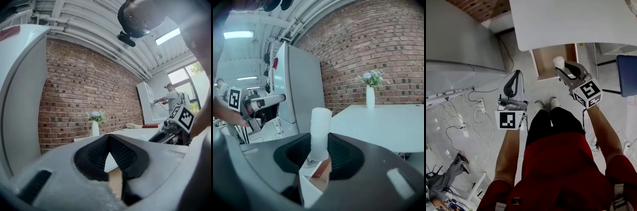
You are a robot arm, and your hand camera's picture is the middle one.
Which is more close to camera, the white cylinder seen at (321, 131) or the point at (355, 76)? -> the white cylinder seen at (321, 131)
does the point at (283, 105) sit closer to the lens than the point at (358, 120) does
True or false? -> false
which is nearer, the point at (350, 118) or the point at (279, 65) -> the point at (350, 118)
distance from the white cylinder seen at (321, 131) to the point at (350, 118)? Roughly is fine. -> 32 cm
